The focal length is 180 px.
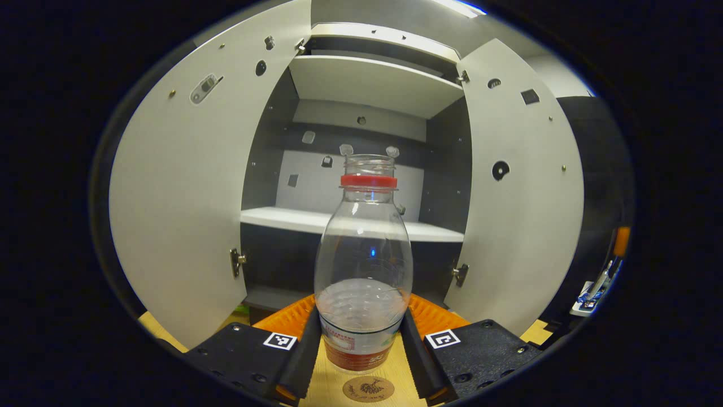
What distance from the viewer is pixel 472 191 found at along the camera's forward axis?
0.34m

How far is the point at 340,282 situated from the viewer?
87mm

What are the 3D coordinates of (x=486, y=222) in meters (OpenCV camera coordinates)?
(0.242, 0.037, 0.287)

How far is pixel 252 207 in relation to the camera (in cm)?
36.1

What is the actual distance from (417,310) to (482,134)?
40.1 centimetres

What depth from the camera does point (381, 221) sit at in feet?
0.30

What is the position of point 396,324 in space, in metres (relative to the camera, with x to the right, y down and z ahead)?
(0.023, 0.086, 0.090)

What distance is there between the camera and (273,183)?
0.49 meters

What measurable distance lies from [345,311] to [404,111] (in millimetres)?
684

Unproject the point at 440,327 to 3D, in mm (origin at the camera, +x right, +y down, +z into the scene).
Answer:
(48, 84, 78)

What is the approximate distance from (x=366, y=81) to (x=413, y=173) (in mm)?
388

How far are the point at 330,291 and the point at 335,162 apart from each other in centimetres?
53.2

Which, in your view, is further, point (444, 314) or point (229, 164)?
point (229, 164)

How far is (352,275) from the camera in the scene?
0.09m

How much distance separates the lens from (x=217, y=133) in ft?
0.54

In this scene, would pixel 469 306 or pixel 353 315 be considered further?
pixel 469 306

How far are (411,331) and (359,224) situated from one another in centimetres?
8.0

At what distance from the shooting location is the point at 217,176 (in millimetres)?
189

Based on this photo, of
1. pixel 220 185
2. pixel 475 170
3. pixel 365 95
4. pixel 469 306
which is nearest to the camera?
pixel 220 185

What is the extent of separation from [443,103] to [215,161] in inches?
24.16

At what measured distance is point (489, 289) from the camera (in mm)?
233

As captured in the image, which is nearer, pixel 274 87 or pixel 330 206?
pixel 274 87

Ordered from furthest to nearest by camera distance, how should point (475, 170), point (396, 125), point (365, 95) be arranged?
1. point (396, 125)
2. point (365, 95)
3. point (475, 170)
